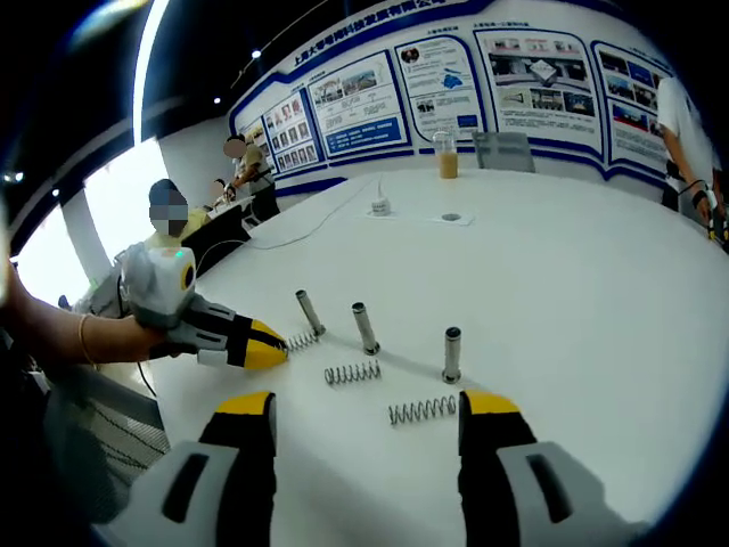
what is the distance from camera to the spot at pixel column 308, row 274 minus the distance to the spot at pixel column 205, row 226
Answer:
-15.0 centimetres
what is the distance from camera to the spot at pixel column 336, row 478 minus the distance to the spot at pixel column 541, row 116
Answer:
-102.4 centimetres
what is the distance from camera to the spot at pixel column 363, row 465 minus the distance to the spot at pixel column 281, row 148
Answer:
-287.9 centimetres
